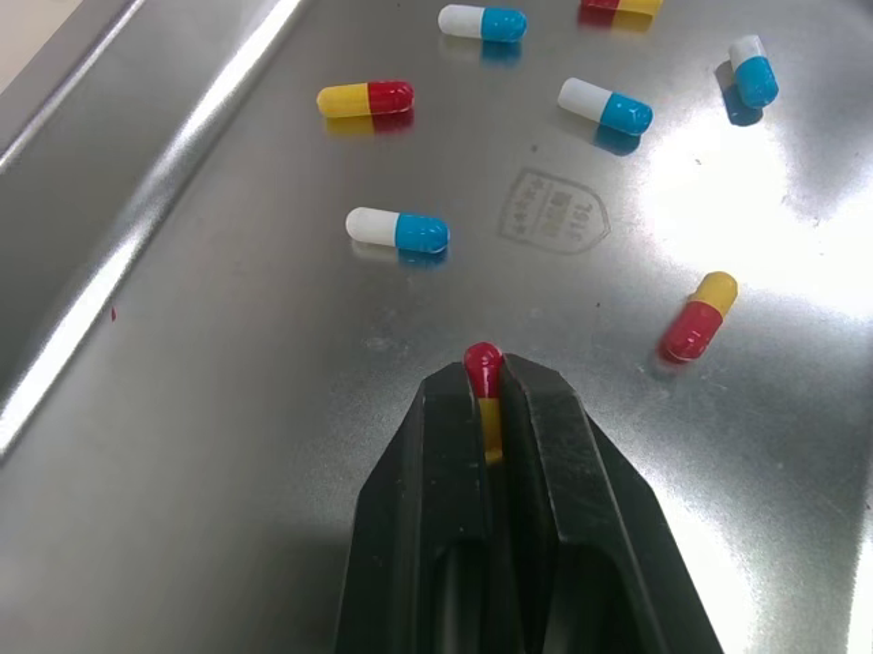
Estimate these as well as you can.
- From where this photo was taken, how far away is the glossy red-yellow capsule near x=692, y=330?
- Maybe 10.2 centimeters.
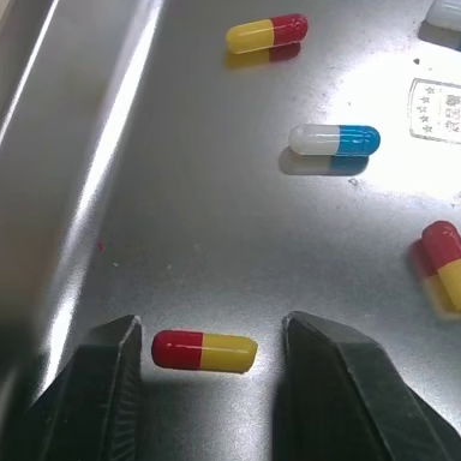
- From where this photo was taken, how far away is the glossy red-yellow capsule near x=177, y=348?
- Maybe 9.8 centimeters.
